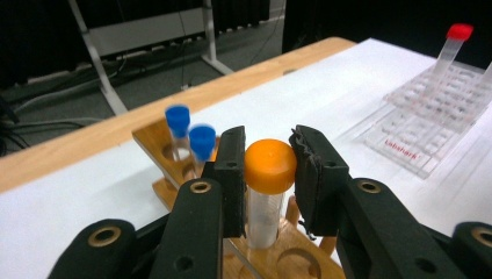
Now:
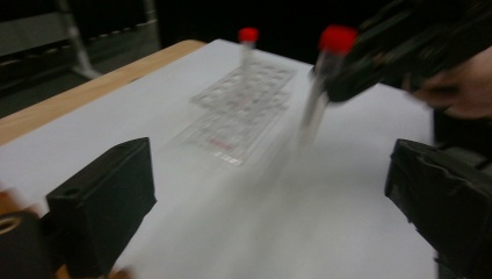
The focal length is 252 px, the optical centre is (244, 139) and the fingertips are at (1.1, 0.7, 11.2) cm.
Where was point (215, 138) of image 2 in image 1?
[395, 143]
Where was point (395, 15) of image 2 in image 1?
out of view
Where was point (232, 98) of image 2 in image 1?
[427, 101]
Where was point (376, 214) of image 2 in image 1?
out of view
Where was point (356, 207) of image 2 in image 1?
out of view
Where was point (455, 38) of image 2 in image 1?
out of view
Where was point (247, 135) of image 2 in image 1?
[438, 146]
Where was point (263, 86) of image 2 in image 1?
[465, 94]
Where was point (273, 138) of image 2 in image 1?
[461, 156]
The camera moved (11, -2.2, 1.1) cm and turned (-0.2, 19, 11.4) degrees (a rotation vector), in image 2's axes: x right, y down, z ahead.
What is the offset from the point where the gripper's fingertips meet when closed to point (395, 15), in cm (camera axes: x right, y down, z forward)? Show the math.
Same point in image 1: out of view, so can't triangulate
Depth by eye ~ 20.6 cm
Right of the camera = (x - centre x) * depth / focal length = (395 - 244) * 20.6 / 252 = 12.3 cm
Down from the camera = (y - centre y) * depth / focal length = (15 - 139) * 20.6 / 252 = -10.1 cm
Offset = (right, down, depth) - fingertips = (12.3, -10.1, 20.6) - (1.1, 0.7, 11.2) = (11.2, -10.8, 9.4) cm
Between the fingers? no
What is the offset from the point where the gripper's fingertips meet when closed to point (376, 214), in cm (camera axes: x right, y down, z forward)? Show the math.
Same point in image 1: out of view, so can't triangulate
Depth by eye ~ 28.0 cm
Right of the camera = (x - centre x) * depth / focal length = (376 - 244) * 28.0 / 252 = 14.7 cm
Down from the camera = (y - centre y) * depth / focal length = (214 - 139) * 28.0 / 252 = 8.3 cm
Offset = (right, down, depth) - fingertips = (14.7, 8.3, 28.0) - (1.1, 0.7, 11.2) = (13.6, 7.6, 16.8) cm
Between the fingers? no
